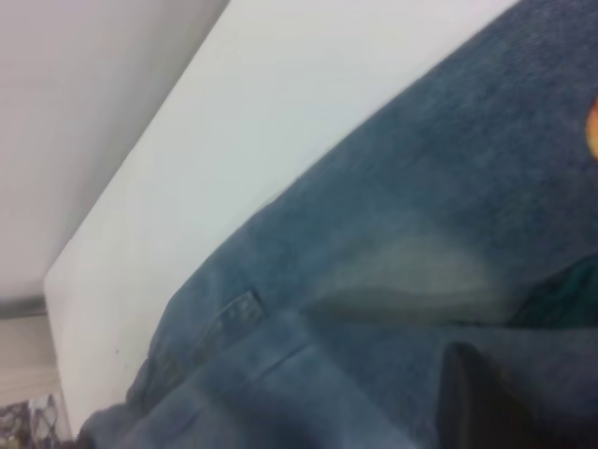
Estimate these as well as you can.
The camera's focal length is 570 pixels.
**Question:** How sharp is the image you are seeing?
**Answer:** The image is soft and somewhat blurry.

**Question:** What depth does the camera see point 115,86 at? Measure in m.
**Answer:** Roughly 0.433 meters

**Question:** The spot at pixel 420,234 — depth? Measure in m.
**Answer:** Roughly 0.238 meters

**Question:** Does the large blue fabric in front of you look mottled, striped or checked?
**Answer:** Mottled

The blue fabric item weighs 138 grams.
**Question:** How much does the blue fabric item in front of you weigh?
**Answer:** 138 grams

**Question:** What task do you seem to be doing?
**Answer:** I seem to be handling a blue fabric item on a white surface.

